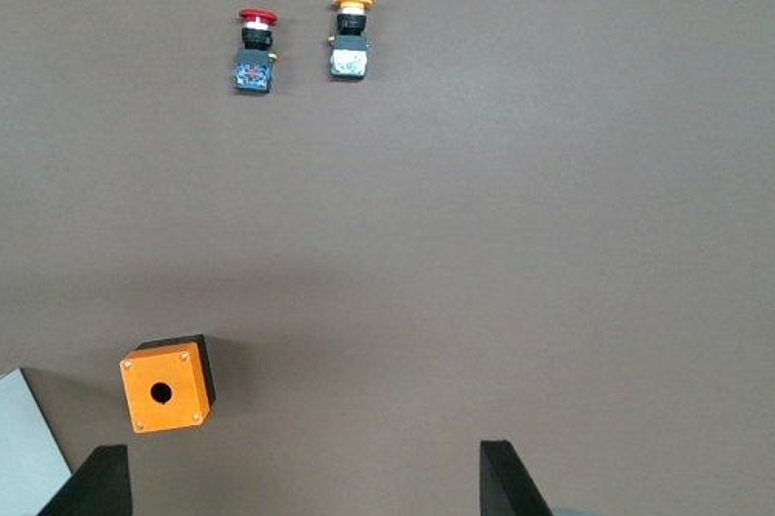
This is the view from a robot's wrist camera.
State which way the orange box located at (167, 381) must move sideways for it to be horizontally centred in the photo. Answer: Right
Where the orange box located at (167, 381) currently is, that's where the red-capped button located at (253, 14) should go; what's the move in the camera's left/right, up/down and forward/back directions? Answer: Left by 8.8 centimeters / down by 36.2 centimeters / forward by 1.2 centimeters
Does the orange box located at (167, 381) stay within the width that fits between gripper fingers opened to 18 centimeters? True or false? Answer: True
